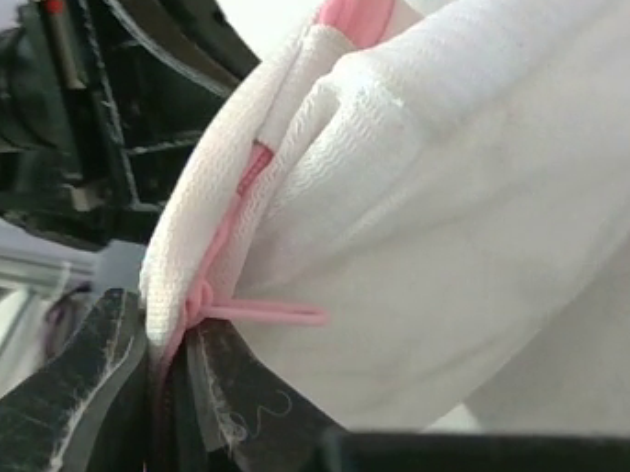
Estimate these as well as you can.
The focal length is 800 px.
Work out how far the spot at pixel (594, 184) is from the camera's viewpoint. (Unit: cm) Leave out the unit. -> 18.0
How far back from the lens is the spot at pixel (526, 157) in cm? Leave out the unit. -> 16.2
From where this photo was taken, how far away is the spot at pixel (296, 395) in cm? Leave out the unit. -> 9.5
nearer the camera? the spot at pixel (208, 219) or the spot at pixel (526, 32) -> spot at pixel (208, 219)
